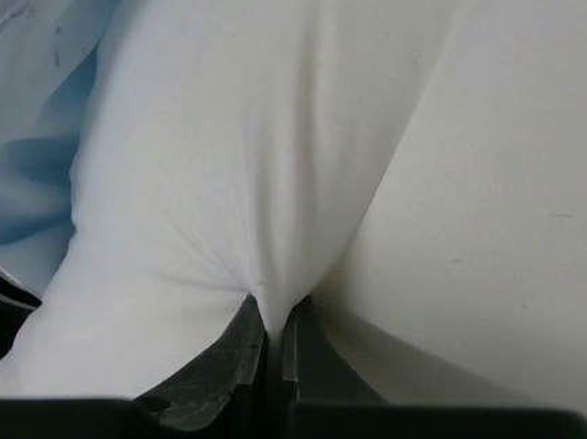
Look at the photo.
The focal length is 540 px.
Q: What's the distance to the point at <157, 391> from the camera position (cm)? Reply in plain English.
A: The point at <157, 391> is at a depth of 8.1cm.
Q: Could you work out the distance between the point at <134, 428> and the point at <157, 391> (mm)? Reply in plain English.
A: The segment joining the point at <134, 428> and the point at <157, 391> has a length of 49mm.
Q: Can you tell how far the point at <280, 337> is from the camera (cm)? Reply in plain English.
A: The point at <280, 337> sits 10.9cm from the camera.
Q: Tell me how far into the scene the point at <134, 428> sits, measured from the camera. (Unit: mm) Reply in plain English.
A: From the viewpoint of this photo, the point at <134, 428> is 35mm away.
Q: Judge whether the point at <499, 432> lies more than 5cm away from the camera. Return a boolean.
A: False
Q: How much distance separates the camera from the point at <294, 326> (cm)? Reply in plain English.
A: Measured from the camera, the point at <294, 326> is 11.3cm away.
